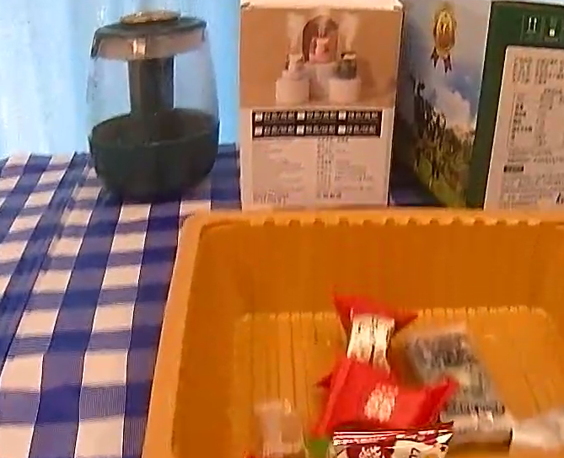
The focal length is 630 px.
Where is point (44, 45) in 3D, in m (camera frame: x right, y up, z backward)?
(-0.358, 0.280, -0.865)

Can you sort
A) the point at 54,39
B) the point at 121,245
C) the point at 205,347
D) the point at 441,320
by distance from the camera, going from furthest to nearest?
1. the point at 54,39
2. the point at 121,245
3. the point at 441,320
4. the point at 205,347

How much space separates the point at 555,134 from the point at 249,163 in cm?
25.7

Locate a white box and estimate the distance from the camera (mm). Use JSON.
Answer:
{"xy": [320, 97], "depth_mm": 523}

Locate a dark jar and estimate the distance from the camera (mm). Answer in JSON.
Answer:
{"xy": [152, 118], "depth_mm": 557}

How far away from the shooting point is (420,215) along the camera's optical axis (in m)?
0.401

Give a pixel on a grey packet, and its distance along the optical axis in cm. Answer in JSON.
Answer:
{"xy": [446, 361], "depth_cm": 34.0}

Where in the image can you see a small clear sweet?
(277, 423)

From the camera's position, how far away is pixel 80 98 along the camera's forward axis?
2.925 feet

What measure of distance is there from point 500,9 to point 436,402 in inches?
11.24

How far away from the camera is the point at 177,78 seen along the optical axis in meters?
0.552

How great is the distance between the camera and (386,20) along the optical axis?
495mm

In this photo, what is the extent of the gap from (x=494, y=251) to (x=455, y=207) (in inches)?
4.25

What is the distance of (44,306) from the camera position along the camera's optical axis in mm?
437

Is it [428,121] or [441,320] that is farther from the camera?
[428,121]

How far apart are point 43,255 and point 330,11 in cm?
30.2

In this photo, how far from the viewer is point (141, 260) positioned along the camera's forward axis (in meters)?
0.490

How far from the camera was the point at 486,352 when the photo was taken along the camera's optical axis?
0.380m

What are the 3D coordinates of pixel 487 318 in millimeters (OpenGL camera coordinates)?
(138, -59, -407)

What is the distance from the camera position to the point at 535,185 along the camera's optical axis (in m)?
0.490

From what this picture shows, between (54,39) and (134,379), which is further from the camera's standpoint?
(54,39)
